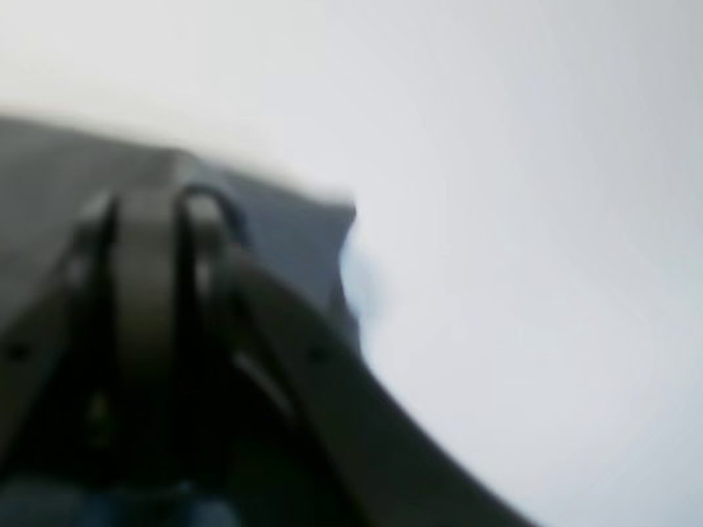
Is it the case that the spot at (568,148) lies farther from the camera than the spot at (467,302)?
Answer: Yes.
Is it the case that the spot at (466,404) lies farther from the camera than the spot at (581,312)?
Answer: No.
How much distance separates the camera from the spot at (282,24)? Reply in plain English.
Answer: The spot at (282,24) has a depth from the camera of 0.324 meters.
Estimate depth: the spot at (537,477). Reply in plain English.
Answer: From the viewpoint of this photo, the spot at (537,477) is 0.297 meters away.
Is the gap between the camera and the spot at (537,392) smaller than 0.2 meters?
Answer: No.
